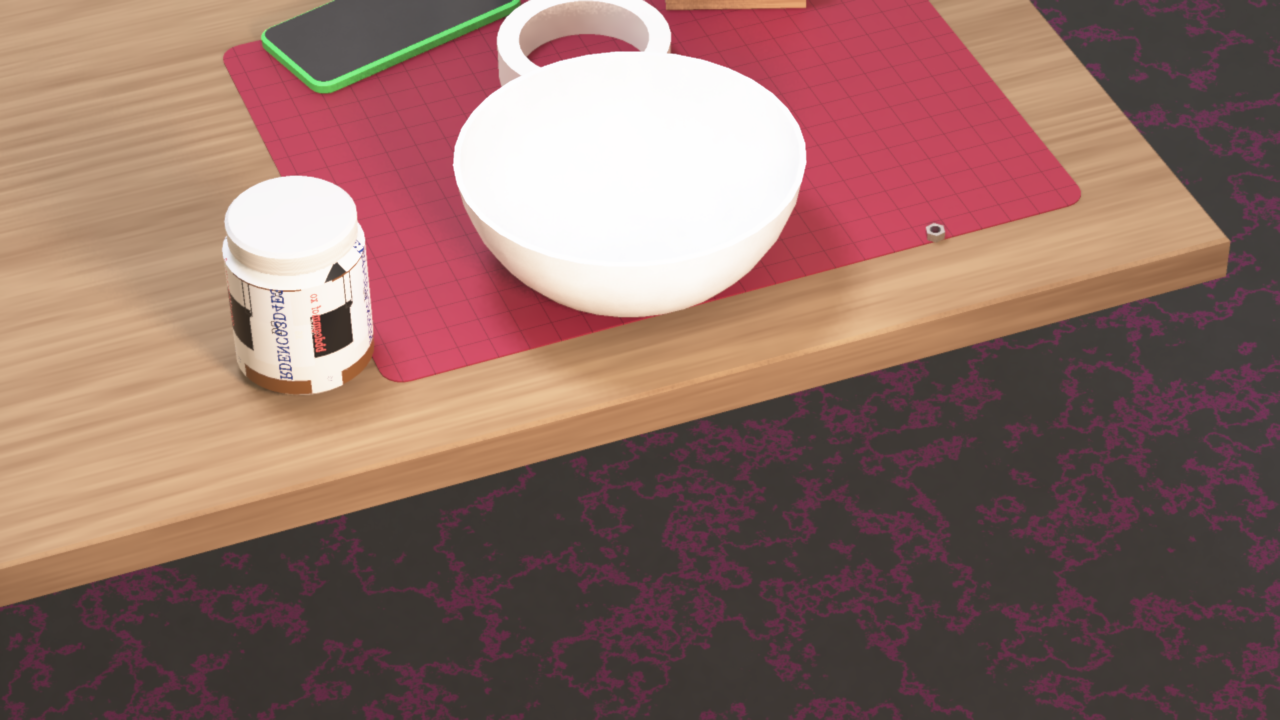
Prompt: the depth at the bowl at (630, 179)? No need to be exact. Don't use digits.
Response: Six feet

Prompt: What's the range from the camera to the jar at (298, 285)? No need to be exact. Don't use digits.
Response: Five feet

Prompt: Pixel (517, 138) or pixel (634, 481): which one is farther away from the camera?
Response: Pixel (634, 481)

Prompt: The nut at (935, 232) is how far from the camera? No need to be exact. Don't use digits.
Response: Six feet

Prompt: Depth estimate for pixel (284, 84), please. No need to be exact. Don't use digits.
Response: Six feet

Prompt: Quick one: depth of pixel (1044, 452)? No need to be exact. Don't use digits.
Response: Nine feet

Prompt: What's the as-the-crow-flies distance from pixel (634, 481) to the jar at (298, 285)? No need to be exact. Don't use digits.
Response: Four feet

